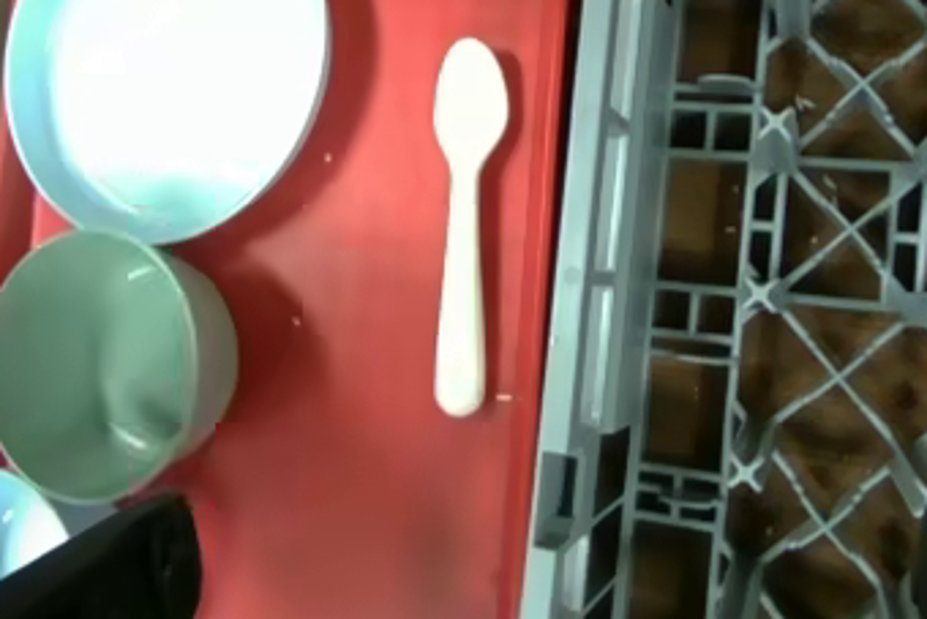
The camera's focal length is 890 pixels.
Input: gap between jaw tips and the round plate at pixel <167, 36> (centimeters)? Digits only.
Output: 41
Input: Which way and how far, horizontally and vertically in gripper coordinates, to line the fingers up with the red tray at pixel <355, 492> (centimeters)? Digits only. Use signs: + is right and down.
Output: -9, 20
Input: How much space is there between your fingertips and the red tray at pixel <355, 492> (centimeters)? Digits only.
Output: 32
